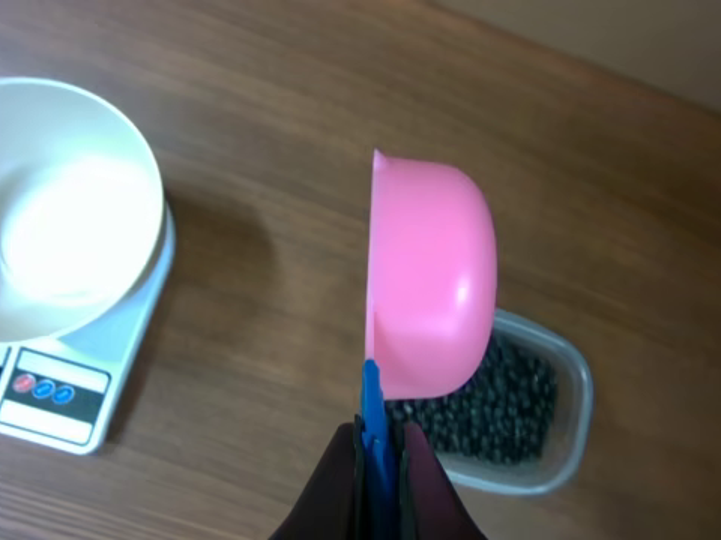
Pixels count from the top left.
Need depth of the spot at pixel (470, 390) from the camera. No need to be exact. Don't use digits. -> thirty-six centimetres
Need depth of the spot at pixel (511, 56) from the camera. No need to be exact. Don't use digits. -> forty-seven centimetres
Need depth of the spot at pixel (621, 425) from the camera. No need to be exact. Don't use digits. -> forty-two centimetres
